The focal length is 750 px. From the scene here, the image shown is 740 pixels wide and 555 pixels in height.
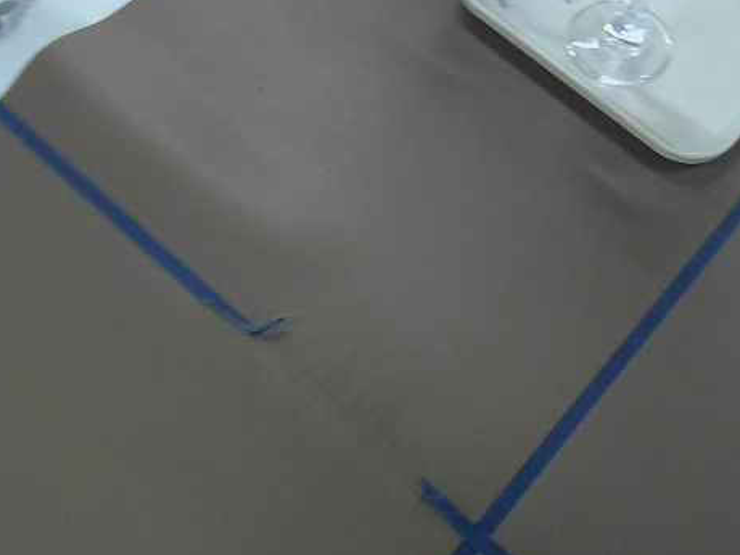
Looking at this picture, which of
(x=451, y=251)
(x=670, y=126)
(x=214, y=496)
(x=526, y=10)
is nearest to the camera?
(x=214, y=496)

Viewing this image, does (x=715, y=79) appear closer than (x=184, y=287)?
No

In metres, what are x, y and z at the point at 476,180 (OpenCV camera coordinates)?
(0.067, -0.060, 0.467)

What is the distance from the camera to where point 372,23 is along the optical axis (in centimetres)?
51.8

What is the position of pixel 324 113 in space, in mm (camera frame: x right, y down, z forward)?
(-29, -104, 488)

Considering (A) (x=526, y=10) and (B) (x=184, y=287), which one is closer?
(B) (x=184, y=287)

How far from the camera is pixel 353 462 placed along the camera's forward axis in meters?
0.40

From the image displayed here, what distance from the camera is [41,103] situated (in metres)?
0.49

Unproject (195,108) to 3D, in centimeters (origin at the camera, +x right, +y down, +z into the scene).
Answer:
(-11.0, -10.7, 49.1)

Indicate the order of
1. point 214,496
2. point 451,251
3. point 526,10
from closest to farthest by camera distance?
point 214,496
point 451,251
point 526,10

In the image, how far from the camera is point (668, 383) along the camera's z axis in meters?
0.41

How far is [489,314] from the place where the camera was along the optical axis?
430mm

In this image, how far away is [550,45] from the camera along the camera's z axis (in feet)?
1.67

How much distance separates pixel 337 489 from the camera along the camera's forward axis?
39.0 cm

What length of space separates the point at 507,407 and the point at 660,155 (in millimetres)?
197

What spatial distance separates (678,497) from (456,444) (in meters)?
0.12

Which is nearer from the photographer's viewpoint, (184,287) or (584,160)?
(184,287)

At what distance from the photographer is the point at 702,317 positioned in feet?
1.40

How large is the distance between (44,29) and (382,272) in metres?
0.38

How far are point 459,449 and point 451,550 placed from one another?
0.173ft

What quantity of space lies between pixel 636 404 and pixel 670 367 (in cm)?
3.1

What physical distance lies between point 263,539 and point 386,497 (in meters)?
0.07

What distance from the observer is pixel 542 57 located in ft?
1.63
